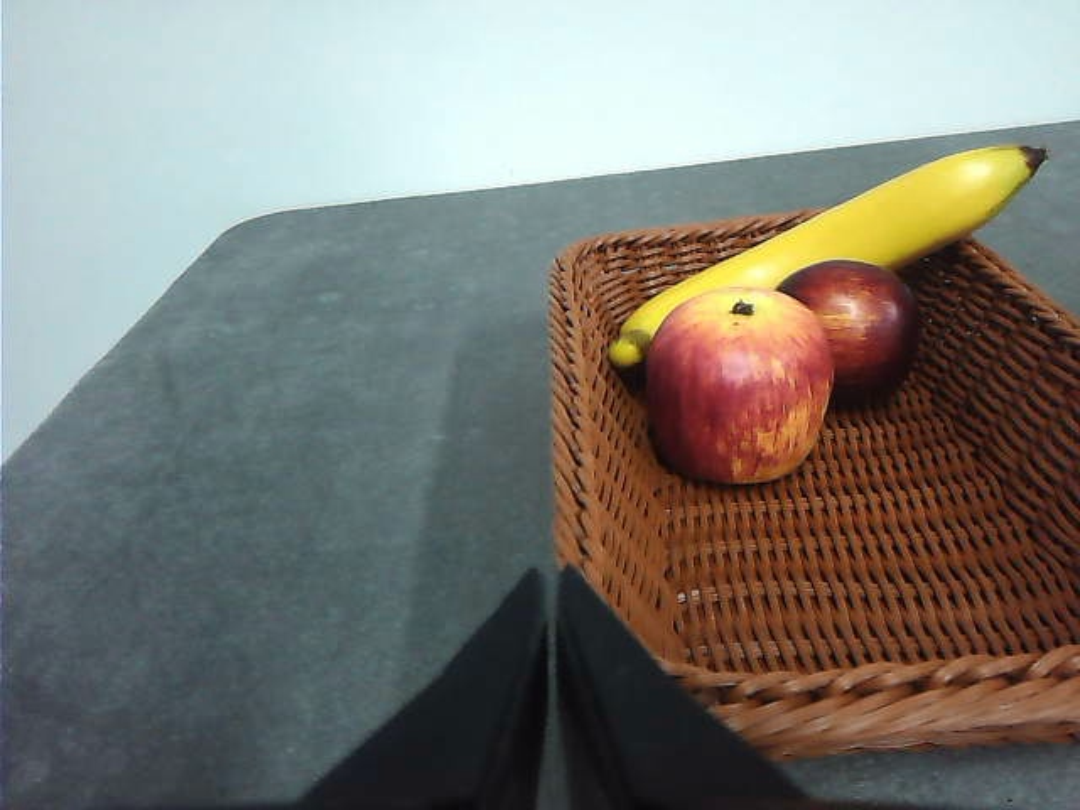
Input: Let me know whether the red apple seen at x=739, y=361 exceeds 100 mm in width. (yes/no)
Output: no
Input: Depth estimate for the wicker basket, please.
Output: 252 mm
